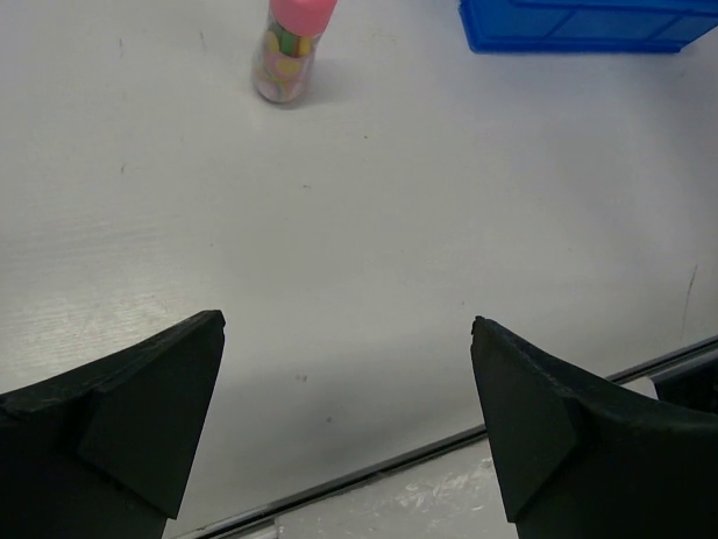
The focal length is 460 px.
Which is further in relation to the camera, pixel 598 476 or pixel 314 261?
pixel 314 261

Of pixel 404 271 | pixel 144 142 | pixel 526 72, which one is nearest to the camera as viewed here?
pixel 144 142

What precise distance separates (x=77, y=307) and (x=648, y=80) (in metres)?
0.674

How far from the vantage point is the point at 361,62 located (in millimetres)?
434

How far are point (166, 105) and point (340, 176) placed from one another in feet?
0.496

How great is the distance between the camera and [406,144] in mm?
434

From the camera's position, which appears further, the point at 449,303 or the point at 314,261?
the point at 449,303

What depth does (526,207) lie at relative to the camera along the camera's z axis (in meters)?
0.468

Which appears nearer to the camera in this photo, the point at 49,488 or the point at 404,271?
the point at 49,488

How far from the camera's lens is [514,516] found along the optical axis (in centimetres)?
10.3

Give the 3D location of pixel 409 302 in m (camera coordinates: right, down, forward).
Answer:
(0.044, 0.029, 0.405)

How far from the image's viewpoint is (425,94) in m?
0.452

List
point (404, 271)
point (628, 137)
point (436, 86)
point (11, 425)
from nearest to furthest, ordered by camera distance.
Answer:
point (11, 425) < point (404, 271) < point (436, 86) < point (628, 137)

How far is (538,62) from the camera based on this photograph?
513 mm

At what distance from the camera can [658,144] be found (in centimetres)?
55.6

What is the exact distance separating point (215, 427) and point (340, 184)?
0.728 feet

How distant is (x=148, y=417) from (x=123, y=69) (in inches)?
13.84

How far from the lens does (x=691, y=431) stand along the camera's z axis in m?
0.049

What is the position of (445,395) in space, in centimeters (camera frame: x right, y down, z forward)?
(7.6, 11.1, 40.1)

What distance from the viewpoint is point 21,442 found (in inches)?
2.50

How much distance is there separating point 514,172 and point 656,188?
0.682ft

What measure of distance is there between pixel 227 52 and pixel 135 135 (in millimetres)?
108

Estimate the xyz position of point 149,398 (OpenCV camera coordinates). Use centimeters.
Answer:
(-4.6, 2.8, 10.0)
